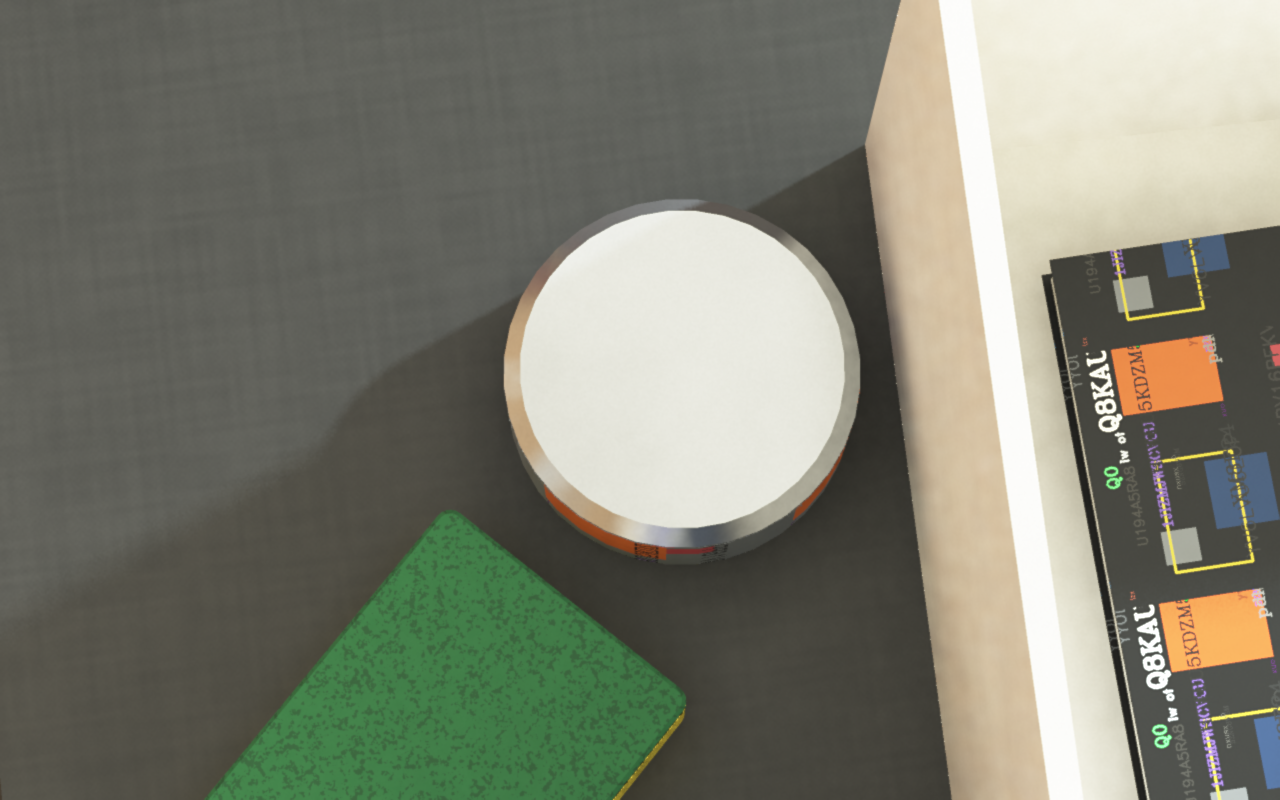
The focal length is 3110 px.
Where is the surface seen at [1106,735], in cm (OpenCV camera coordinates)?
(11.3, 8.1, 75.1)

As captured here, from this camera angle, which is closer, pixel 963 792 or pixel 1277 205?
pixel 963 792

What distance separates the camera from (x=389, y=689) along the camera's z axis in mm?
728

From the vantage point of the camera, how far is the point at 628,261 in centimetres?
74.2

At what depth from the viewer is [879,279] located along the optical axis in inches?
30.62

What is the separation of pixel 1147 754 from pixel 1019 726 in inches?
5.10

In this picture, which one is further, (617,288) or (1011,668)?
(617,288)

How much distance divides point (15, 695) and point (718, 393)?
0.19 meters

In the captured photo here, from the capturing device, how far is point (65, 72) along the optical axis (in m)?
0.79

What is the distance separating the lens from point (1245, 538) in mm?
745

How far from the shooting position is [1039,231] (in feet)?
2.55

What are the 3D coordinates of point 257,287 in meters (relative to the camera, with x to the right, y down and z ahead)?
(-0.096, -0.028, 0.777)

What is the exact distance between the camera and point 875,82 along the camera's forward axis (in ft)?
2.59

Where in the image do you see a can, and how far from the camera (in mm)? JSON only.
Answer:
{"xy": [681, 381], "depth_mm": 736}

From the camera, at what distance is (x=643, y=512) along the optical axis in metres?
0.73

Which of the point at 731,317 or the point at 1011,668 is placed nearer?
the point at 1011,668

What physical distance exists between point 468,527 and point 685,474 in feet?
0.17

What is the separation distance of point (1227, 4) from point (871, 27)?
0.13 metres
